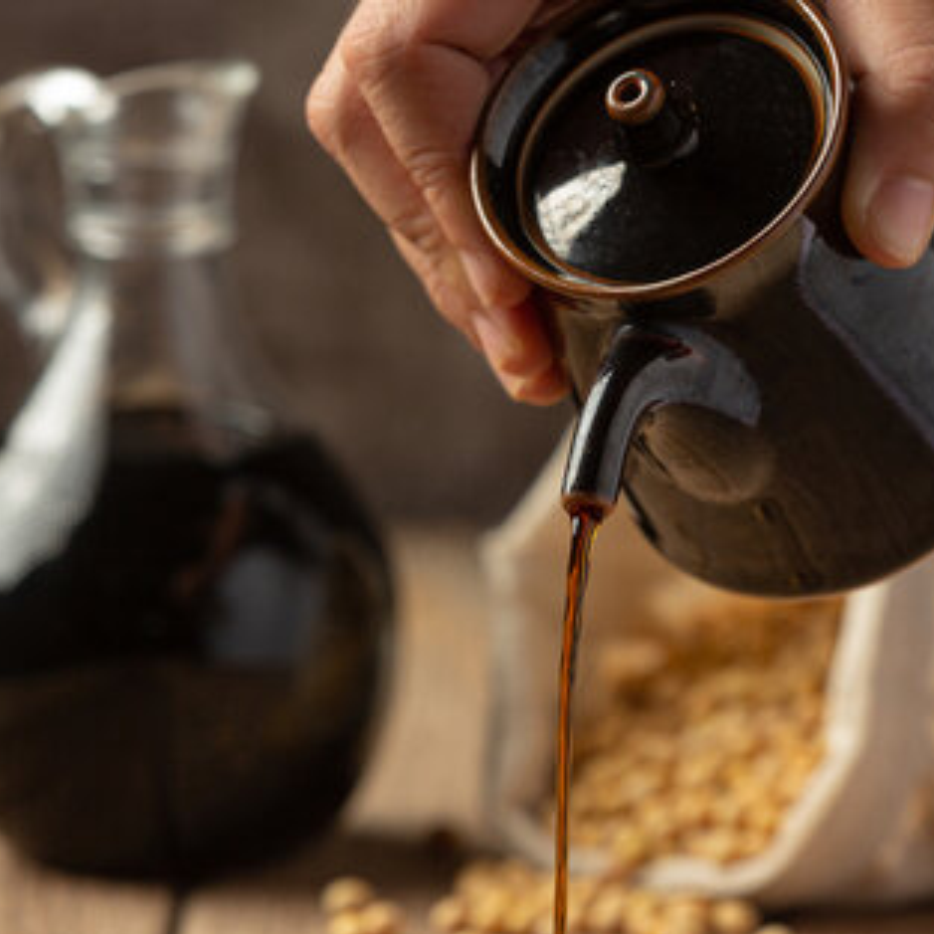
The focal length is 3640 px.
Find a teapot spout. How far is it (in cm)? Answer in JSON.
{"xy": [616, 416], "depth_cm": 60.7}
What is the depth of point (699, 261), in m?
0.61
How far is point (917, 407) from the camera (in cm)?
63.7
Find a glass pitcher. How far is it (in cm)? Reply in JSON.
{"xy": [144, 517], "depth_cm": 82.3}
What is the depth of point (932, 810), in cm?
84.4
